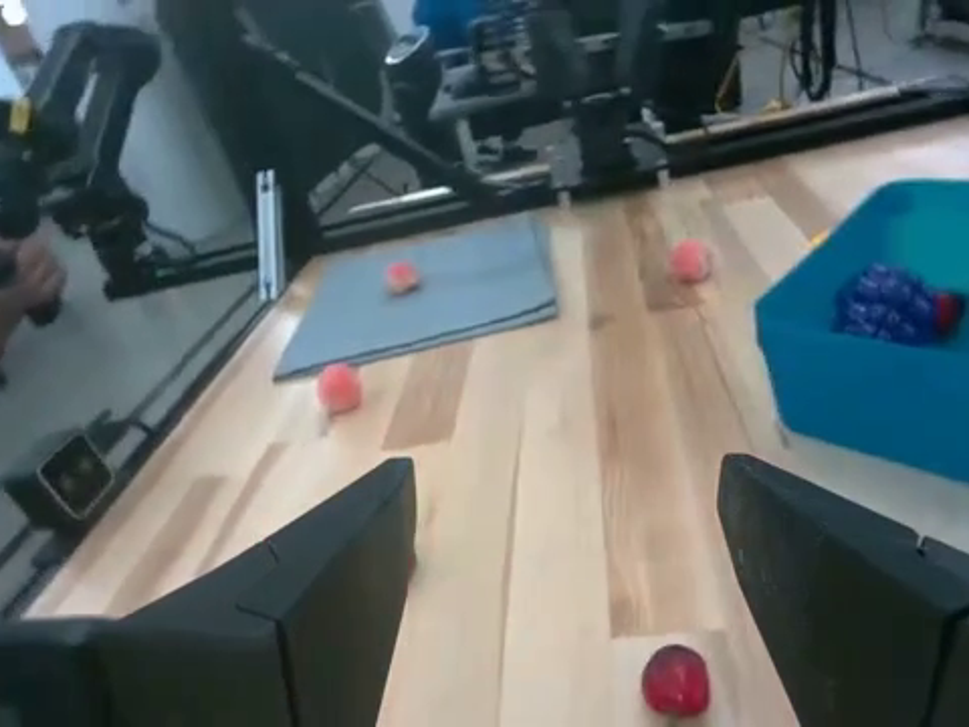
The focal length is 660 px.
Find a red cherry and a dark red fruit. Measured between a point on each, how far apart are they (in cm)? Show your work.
Red cherry: pixel (951, 303), depth ≈ 35.3 cm
Dark red fruit: pixel (673, 683), depth ≈ 21.8 cm
Gap across the image ≈ 23.3 cm
Depth gap = 35.3 - 21.8 = 13.5 cm
Total distance = √(gap across the image² + depth gap²) = √(23.3² + 13.5²) = 26.9 cm
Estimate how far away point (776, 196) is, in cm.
59.5
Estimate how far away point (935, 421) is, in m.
0.269
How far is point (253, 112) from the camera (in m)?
0.690
